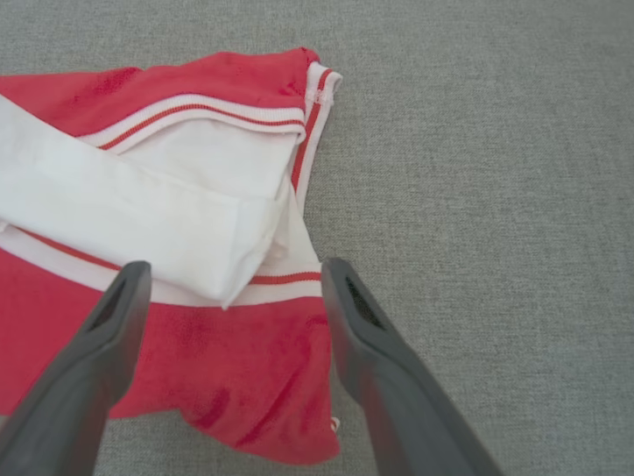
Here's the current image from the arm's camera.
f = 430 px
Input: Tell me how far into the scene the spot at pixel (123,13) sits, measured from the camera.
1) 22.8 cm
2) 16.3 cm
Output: 1) 22.8 cm
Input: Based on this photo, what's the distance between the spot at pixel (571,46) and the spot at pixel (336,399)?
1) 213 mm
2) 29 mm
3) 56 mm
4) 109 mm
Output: 1) 213 mm
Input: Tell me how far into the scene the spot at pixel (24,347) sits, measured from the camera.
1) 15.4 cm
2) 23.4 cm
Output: 1) 15.4 cm
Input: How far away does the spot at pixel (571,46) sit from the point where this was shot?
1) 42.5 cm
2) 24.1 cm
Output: 2) 24.1 cm
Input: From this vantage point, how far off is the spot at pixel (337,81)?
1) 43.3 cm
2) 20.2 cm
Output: 2) 20.2 cm
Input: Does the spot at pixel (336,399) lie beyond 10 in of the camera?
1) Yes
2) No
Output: 2) No
